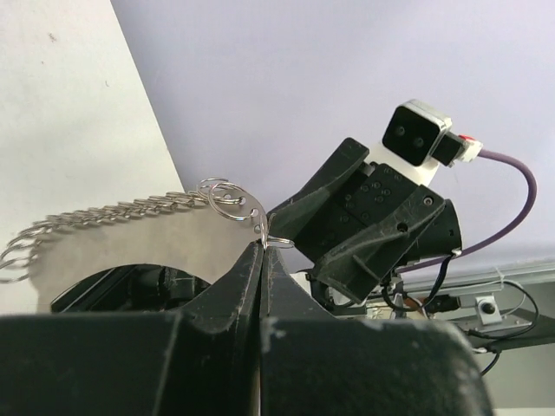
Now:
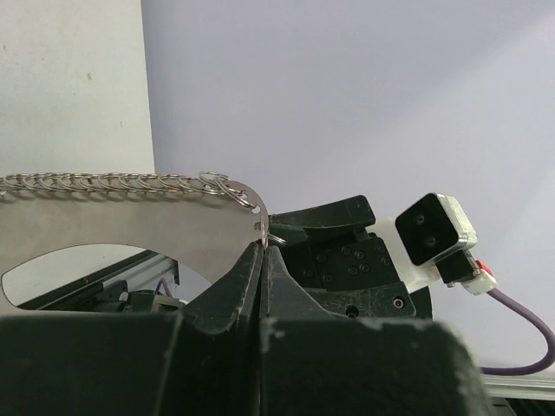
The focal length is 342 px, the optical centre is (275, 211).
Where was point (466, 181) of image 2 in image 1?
[512, 49]
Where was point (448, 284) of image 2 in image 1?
moved
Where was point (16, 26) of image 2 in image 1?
out of view
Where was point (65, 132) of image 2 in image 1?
[47, 108]
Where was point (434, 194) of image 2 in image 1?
moved
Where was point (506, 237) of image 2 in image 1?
out of view
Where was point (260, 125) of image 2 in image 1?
[257, 44]
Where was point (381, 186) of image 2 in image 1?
[409, 81]
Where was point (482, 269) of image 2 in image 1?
moved
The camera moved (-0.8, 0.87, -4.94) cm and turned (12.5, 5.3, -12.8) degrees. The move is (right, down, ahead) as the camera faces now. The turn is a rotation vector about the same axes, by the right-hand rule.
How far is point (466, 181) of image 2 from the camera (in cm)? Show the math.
Same point in image 1: (512, 49)
Lens distortion: small
Corrected for the turn = (512, 49) rotated by (-12.5, -5.3, 12.8) degrees = (475, 184)
Disparity in x = 475 - 466 = 9 px, too small to triangulate
Depth ≈ 69.8 cm
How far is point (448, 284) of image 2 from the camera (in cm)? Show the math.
Same point in image 1: it moved, so can't triangulate
Depth ≈ 23.1 cm
